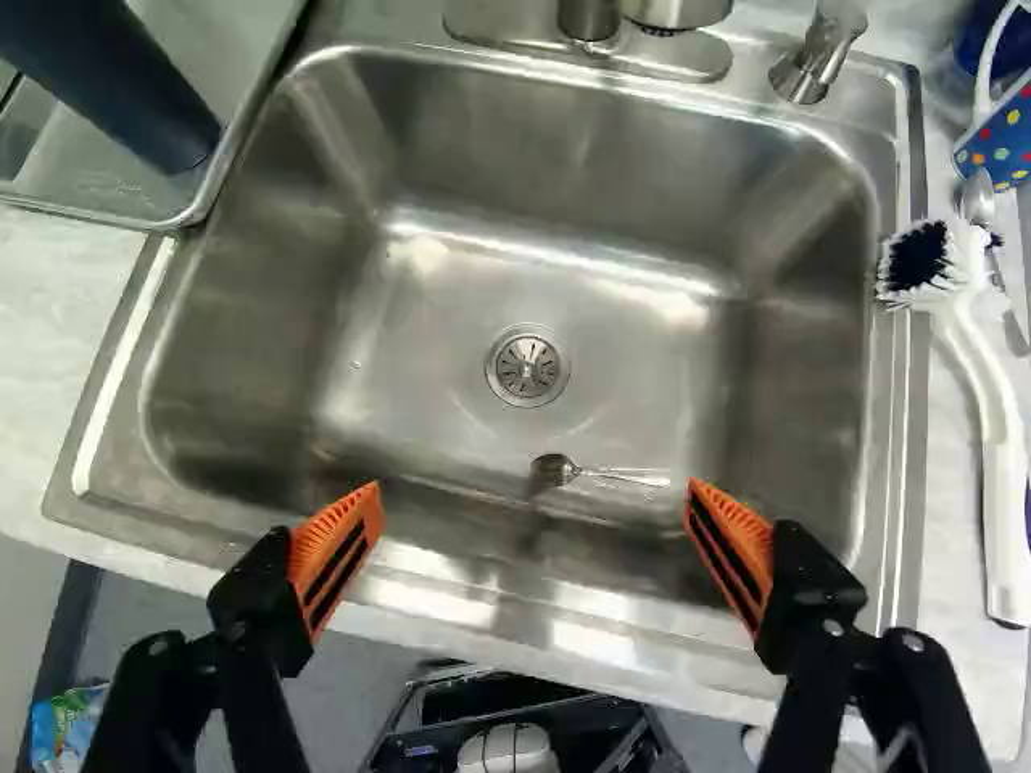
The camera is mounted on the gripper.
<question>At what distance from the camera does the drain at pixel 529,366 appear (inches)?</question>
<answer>~19.7 in</answer>
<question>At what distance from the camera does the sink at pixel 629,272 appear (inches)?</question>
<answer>~20.1 in</answer>
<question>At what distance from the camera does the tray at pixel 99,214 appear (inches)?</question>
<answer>~12.2 in</answer>
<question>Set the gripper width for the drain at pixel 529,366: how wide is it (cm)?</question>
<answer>~10.4 cm</answer>
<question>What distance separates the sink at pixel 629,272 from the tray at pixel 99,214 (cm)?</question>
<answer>~53.3 cm</answer>
